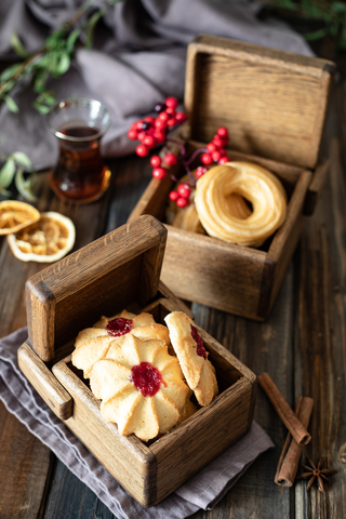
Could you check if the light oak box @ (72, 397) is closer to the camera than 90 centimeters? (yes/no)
Yes.

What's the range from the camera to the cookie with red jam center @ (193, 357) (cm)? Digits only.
59.2

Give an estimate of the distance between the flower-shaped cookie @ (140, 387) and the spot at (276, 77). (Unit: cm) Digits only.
31.8

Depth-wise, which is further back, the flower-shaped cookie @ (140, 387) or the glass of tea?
glass of tea

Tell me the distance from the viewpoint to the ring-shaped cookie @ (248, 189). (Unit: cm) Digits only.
73.3

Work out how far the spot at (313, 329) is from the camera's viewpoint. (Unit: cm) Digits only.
74.2

